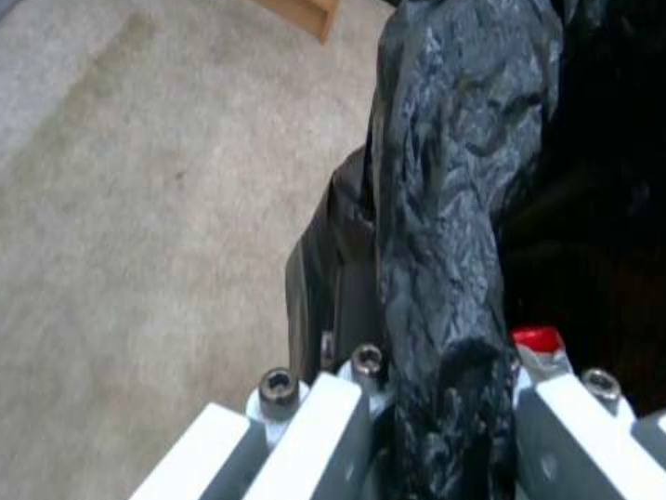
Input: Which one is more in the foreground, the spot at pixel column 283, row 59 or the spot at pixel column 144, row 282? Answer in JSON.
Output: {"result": "spot at pixel column 144, row 282"}
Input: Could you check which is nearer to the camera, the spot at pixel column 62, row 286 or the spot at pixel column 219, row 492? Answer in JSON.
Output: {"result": "spot at pixel column 219, row 492"}
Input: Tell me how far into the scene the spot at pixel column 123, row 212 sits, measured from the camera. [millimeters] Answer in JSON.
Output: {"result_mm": 575}
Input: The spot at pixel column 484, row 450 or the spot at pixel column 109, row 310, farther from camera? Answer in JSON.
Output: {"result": "spot at pixel column 109, row 310"}
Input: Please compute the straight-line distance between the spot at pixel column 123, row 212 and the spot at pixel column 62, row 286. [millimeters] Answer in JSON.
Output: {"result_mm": 102}
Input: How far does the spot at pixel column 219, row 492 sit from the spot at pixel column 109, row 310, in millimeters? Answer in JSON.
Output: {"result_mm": 482}
